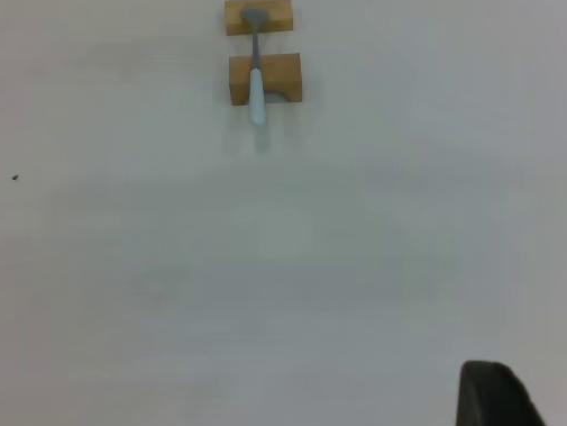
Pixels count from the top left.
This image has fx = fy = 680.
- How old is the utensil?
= I can't tell its age from a photo.
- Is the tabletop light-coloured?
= Yes, it is.
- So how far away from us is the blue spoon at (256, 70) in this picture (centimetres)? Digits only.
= 56.6
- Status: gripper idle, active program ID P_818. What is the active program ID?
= P_818
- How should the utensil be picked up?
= Grip it gently by the handle and lift straight up so the wooden blocks aren't knocked.
